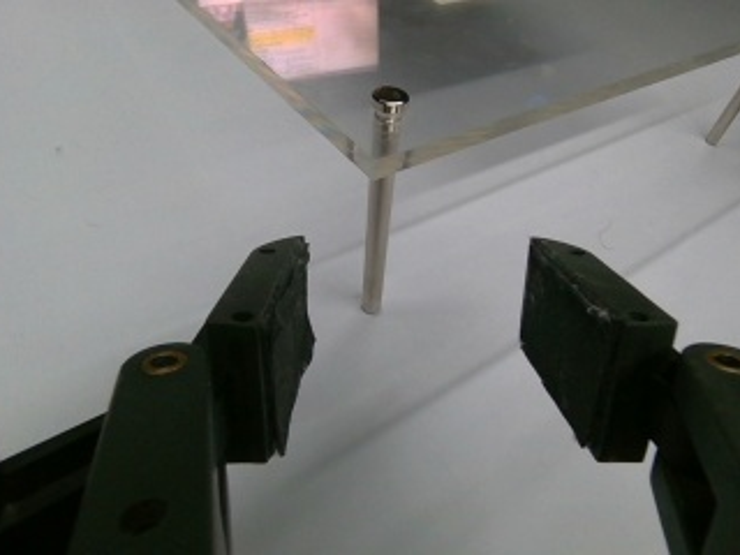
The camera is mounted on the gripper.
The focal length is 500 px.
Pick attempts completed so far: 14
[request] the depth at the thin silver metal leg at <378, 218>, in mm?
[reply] 125
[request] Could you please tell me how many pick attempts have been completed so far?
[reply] 14 pick attempts
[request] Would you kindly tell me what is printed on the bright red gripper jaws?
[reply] The gripper jaws are actually black or very dark, not bright red.
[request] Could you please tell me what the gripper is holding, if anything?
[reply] The gripper isn't holding anything; its jaws are open.
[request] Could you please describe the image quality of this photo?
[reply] The photo is slightly soft and grainy, but the main objects are still clear.
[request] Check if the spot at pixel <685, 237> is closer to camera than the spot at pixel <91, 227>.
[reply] no
